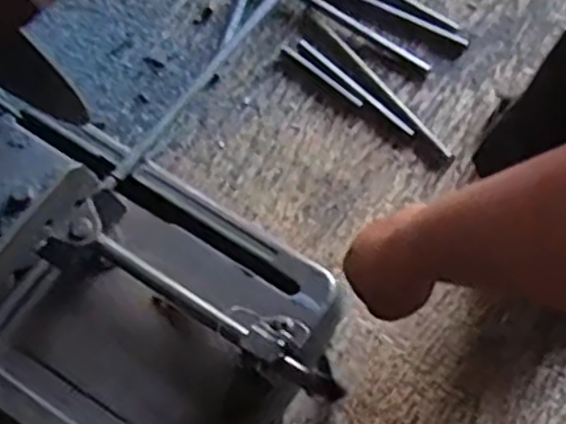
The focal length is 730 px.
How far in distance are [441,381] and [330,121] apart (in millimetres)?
293

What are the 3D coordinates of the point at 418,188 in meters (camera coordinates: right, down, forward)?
(0.139, -0.024, 0.745)

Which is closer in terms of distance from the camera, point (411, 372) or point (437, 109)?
point (411, 372)

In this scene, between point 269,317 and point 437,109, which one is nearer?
point 269,317

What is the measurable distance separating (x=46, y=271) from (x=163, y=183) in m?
0.127

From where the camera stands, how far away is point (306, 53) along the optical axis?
81.1cm

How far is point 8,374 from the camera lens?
659 mm

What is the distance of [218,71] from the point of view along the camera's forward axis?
0.820 m

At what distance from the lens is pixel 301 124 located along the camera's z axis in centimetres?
78.5

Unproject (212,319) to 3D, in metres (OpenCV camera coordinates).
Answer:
(-0.058, 0.090, 0.622)

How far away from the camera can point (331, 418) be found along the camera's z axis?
0.678 metres

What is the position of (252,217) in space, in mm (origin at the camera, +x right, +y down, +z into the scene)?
(-30, 5, 757)

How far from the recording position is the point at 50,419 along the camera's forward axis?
64.1 centimetres

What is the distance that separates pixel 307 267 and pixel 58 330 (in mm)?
218

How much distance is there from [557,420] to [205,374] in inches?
12.76

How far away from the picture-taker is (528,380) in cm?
67.3

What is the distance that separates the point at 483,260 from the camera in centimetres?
37.7

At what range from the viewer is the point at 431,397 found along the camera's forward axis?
67.3cm

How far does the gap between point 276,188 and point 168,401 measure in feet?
0.797

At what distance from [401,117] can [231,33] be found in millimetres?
215
